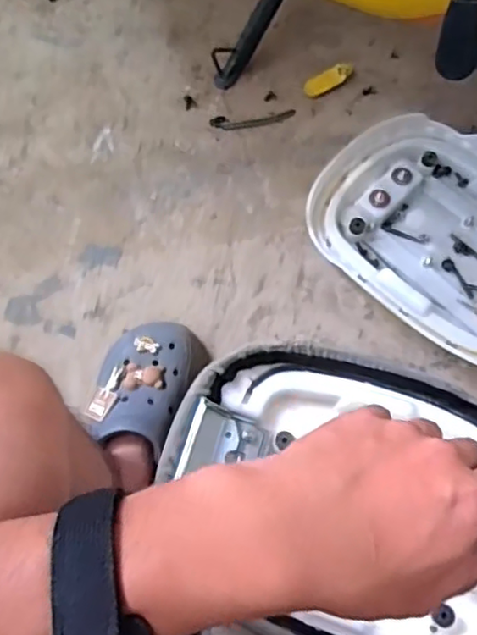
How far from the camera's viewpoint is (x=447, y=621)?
58.9 cm

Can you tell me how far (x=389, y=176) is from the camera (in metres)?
0.803

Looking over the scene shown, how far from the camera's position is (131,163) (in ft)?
2.808

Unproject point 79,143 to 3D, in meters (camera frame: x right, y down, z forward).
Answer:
(-0.220, -0.241, 0.863)

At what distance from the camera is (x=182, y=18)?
3.095ft

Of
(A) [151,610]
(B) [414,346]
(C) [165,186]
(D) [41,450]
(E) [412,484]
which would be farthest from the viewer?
(C) [165,186]

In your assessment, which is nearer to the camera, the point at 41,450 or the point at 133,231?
the point at 41,450

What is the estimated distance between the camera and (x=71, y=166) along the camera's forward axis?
2.787 feet

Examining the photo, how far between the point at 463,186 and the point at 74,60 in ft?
1.929

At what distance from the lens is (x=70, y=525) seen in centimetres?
23.8

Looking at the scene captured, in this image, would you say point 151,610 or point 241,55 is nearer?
point 151,610

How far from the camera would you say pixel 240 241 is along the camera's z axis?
0.809 metres

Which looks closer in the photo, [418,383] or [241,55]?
[418,383]

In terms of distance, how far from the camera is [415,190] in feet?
2.642

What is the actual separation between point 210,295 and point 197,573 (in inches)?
22.45

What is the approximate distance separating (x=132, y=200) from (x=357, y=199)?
0.295 meters

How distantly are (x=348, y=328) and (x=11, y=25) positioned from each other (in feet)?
2.239

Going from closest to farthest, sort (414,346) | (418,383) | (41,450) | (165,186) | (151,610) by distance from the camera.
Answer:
1. (151,610)
2. (41,450)
3. (418,383)
4. (414,346)
5. (165,186)

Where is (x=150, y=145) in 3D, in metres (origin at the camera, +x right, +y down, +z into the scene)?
(-0.122, -0.239, 0.867)

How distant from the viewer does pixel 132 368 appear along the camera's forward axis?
700 millimetres

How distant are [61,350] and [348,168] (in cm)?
42.9

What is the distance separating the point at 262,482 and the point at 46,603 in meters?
0.085

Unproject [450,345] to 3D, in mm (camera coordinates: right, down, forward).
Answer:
(240, 32, 723)
